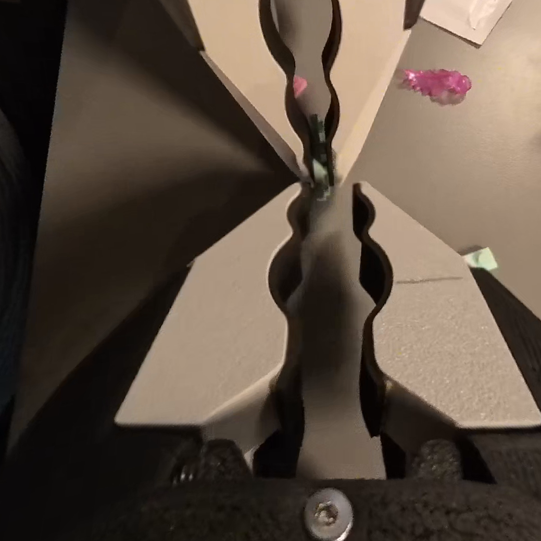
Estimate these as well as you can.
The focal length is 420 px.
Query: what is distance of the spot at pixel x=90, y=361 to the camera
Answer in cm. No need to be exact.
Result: approx. 8 cm
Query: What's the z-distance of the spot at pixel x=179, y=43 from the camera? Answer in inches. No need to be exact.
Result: approx. 8 in
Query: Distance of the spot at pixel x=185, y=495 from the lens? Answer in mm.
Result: approx. 58 mm
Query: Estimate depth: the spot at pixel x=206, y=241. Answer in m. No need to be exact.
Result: approx. 0.17 m
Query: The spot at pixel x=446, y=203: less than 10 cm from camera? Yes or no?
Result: no
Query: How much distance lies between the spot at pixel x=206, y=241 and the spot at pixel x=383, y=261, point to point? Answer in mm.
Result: approx. 91 mm
